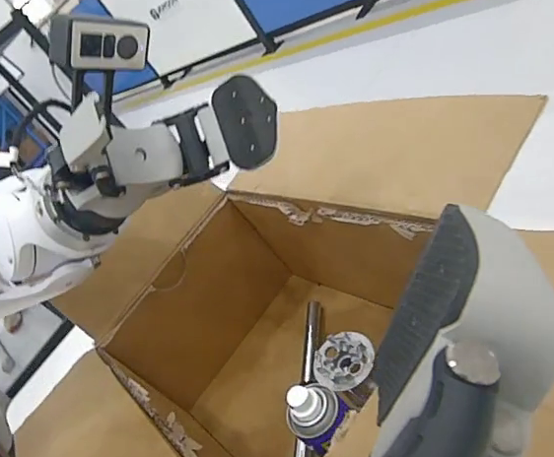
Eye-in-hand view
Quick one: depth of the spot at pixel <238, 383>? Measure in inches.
22.3
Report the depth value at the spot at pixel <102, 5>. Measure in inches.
138.2
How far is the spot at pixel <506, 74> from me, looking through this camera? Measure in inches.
67.4
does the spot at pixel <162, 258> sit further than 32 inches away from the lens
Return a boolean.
false
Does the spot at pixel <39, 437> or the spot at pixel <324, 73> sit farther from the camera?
spot at pixel <324, 73>
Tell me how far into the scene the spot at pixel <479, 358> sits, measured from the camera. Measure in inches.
3.5
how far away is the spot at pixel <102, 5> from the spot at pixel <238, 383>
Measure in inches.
147.8
